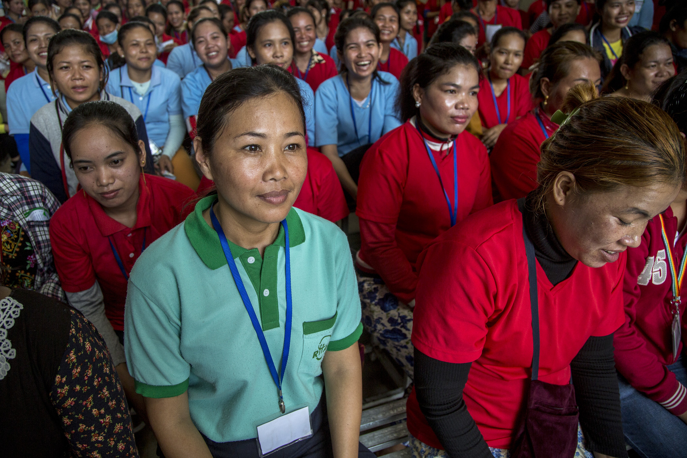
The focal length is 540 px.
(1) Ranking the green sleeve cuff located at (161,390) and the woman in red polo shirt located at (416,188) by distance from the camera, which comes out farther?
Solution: The woman in red polo shirt.
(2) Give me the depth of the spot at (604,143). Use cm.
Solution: 96.2 cm.
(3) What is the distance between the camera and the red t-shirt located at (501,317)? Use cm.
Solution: 104.6 cm.
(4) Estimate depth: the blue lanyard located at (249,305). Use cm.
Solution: 96.9 cm.
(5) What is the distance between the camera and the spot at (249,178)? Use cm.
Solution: 92.4 cm.
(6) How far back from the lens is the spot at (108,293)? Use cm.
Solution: 152.2 cm.
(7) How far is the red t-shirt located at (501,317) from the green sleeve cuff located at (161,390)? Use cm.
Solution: 64.7 cm.
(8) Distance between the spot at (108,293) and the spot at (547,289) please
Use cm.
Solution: 116.6 cm.
